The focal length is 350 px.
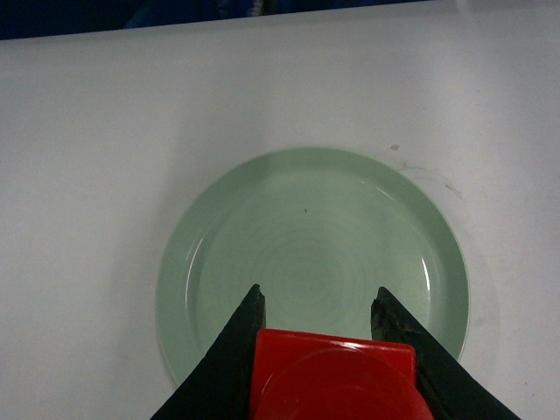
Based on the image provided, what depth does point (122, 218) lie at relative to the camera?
268 mm

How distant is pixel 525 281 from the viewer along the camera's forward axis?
0.695 feet

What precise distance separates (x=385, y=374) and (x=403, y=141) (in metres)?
0.24

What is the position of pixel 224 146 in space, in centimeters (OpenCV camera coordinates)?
(-5.1, -5.8, 28.8)

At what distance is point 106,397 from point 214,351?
7.36 inches

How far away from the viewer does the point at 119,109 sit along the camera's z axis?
1.066 ft

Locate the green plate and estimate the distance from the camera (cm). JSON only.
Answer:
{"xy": [315, 227], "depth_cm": 24.2}

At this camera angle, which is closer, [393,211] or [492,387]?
[492,387]

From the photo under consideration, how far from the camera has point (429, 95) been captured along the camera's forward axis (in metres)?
0.29

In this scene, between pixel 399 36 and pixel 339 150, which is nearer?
pixel 339 150

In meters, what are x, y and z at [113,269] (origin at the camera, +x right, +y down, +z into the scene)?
(-0.124, 0.037, 0.249)

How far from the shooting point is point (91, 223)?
27.0 cm

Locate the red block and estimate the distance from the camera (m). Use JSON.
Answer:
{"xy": [332, 377], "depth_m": 0.063}

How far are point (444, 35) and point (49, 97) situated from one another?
0.38 metres

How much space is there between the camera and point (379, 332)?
8.2 cm

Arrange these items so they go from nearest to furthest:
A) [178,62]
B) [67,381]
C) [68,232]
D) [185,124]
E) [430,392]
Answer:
[430,392] → [67,381] → [68,232] → [185,124] → [178,62]

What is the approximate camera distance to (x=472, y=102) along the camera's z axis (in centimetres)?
27.9

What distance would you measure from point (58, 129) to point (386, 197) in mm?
302

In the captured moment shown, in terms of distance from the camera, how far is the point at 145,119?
1.033 feet
